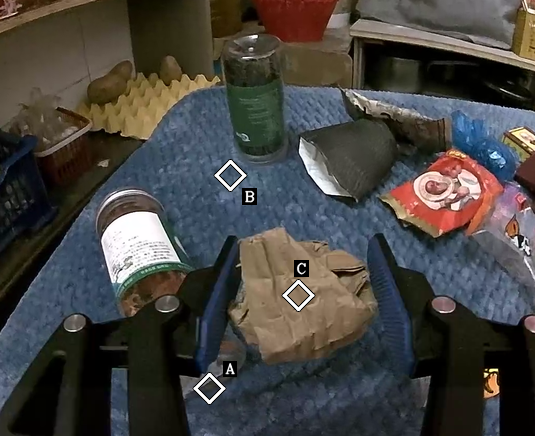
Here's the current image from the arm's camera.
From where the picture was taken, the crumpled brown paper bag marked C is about 9.2 centimeters away.
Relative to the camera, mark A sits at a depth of 16.9 centimeters.
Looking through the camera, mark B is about 32.0 centimeters away.
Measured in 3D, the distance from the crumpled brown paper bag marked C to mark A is 11.8 centimeters.
